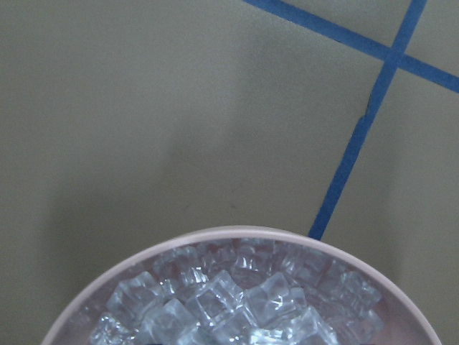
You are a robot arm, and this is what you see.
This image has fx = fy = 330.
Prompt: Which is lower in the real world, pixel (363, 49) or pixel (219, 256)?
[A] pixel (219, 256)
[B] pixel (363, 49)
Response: [B]

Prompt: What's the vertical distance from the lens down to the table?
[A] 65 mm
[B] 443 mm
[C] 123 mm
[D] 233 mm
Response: [D]

